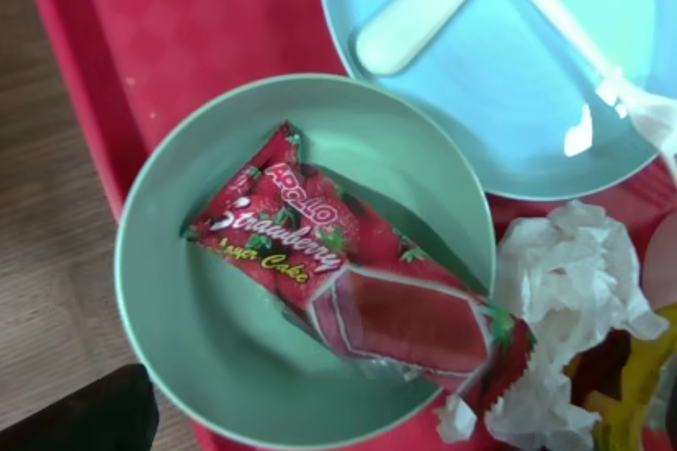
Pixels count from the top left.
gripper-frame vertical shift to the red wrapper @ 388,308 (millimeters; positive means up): -29
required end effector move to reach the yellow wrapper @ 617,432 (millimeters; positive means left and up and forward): (-81, -102, 79)
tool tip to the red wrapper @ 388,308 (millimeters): 71
